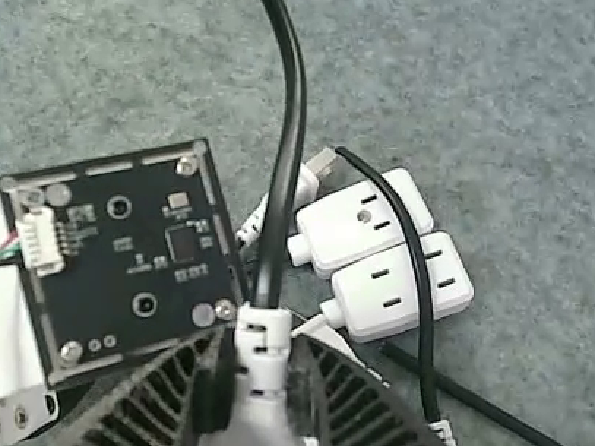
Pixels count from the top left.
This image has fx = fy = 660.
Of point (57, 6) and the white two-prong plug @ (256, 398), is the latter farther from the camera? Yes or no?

no

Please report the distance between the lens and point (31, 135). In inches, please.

I'd say 11.9 in.

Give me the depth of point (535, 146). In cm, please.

I'd say 33.3 cm.

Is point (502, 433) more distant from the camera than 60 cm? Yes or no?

no

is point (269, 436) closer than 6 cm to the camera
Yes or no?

no

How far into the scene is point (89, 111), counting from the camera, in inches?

Approximately 12.3 in.

